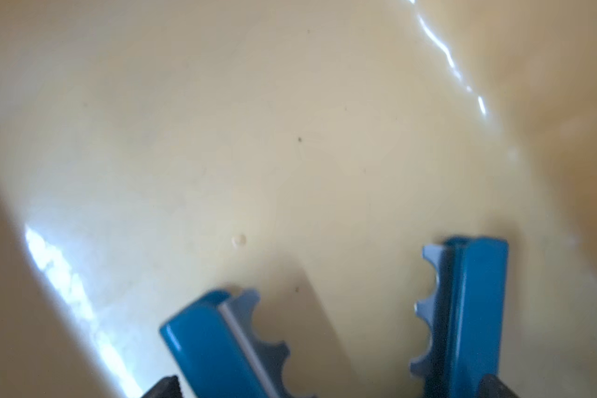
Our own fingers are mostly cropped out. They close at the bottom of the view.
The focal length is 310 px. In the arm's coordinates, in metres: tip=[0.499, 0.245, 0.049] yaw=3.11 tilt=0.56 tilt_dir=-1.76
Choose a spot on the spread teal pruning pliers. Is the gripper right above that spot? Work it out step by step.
Spread teal pruning pliers: pixel (237, 373)
Spot straight below the gripper: (325, 362)
Gap right in the picture ≈ -0.027 m
Gap up in the picture ≈ 0.009 m (measured parallel to the ground, though from here the point appears below the landing spot)
Picture right, in the arm's axes = (cos(yaw), sin(yaw)) = (cos(3.11), sin(3.11)) = (-1.000, 0.032)
Picture up, in the arm's axes = (-sin(yaw), cos(yaw)) = (-0.032, -1.000)
Move = gap right × picture right + gap up × picture up = -0.027 × (-1.000, 0.032) + 0.009 × (-0.032, -1.000) = (0.027, -0.010) m
Target = tip + move = (0.499, 0.245) + (0.027, -0.010) = (0.526, 0.235) m
Distance to move = √(0.027² + (-0.010)²) = 0.029 m
Lined up (within 0.02 m)? 0.029 ≥ 0.02, so no
